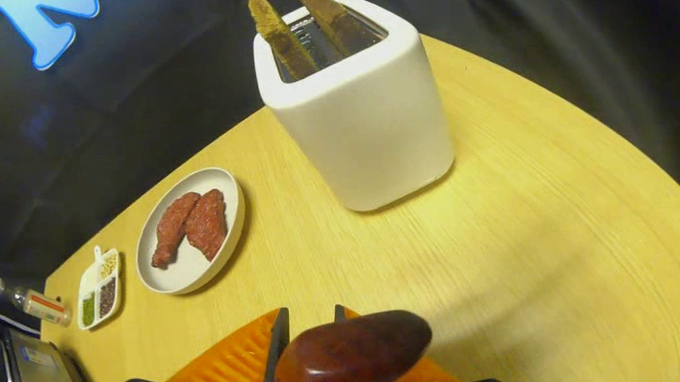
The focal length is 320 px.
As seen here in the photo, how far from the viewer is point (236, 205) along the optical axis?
348mm

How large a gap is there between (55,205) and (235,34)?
60.2cm

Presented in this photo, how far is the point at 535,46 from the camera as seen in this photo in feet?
1.690

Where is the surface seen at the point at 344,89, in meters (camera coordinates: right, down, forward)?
(0.004, -0.072, 0.186)

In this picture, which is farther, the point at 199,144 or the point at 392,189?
the point at 199,144

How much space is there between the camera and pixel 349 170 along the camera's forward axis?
24.6 centimetres

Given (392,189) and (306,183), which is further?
(306,183)

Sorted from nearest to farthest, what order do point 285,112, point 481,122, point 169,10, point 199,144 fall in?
point 285,112 < point 481,122 < point 169,10 < point 199,144

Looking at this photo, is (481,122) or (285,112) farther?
(481,122)

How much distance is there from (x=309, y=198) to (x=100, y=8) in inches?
21.60

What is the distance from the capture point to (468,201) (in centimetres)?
26.6

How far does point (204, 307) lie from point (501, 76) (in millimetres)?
494

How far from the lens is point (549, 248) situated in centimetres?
20.5

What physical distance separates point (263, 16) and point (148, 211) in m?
0.469

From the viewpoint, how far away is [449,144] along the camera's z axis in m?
0.256

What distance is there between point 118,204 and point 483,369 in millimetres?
740

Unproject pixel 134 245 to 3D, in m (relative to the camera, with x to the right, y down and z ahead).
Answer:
(-0.359, 0.113, 0.448)

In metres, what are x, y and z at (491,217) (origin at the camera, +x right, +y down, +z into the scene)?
(0.133, 0.027, 0.246)

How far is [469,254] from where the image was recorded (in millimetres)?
237

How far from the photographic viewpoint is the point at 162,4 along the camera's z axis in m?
0.387

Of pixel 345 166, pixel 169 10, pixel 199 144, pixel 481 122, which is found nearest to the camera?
pixel 345 166

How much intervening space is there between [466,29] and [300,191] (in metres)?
0.628

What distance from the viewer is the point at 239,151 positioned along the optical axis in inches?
18.65
